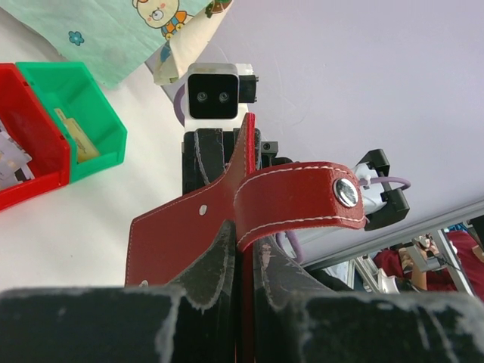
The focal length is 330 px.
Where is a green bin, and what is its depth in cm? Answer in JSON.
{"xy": [64, 87], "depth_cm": 56.1}
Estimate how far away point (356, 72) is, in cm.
75.8
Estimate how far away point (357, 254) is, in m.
0.945
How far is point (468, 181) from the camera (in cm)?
78.4
